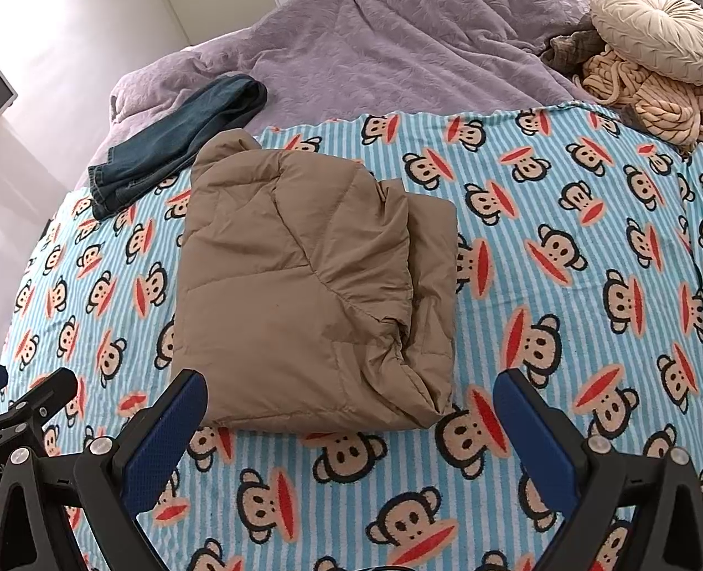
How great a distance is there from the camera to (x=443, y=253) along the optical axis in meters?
0.316

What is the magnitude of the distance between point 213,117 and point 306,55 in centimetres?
31.5

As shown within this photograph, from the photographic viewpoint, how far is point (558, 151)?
45.6 centimetres

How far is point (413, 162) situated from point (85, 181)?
0.820 meters

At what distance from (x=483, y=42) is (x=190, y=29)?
2.608 metres

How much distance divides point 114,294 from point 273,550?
450mm

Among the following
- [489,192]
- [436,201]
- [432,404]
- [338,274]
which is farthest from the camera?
[489,192]

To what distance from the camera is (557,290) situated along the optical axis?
34.7 cm

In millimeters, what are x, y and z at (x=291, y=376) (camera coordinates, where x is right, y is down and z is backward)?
(-45, 69, -251)

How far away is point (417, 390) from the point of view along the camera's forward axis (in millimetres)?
239

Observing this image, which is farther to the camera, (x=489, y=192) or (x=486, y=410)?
(x=489, y=192)

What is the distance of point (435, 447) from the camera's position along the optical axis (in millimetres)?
301

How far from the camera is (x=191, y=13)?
182.6cm

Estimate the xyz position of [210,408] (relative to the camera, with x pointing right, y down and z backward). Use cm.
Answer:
(-11.8, 10.4, -25.7)

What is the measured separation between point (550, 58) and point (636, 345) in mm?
670

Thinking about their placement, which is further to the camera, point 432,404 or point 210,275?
point 210,275

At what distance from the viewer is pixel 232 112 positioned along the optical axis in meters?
0.621

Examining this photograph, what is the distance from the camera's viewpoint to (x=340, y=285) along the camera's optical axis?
28.7cm

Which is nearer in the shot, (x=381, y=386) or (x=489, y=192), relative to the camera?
(x=381, y=386)

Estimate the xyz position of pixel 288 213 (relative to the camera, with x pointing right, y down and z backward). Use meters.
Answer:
(-0.060, -0.068, -0.317)

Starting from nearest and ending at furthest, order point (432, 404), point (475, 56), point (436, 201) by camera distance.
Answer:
point (432, 404), point (436, 201), point (475, 56)

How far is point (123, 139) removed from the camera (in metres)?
0.740

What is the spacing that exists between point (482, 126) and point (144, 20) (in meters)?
2.469
